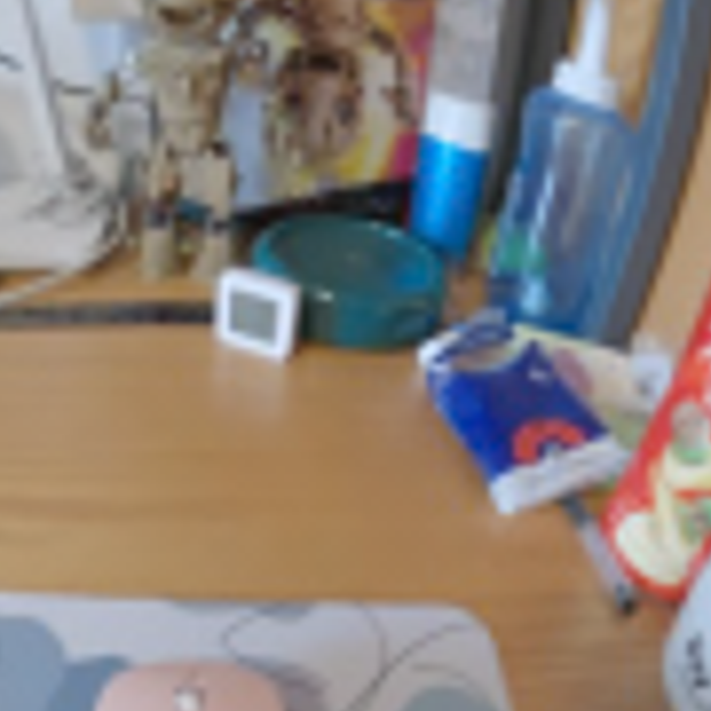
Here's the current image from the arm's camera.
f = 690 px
### closer one? point (x=446, y=19) / point (x=75, y=596)
point (x=75, y=596)

### Which is at less depth: point (x=359, y=620) or point (x=319, y=43)?
point (x=359, y=620)

### Of the two, point (x=264, y=391) and point (x=707, y=485), which one is farther back?
point (x=264, y=391)

### How far away does point (x=707, y=556) sit from the point where this was shot, in mm?
271 mm

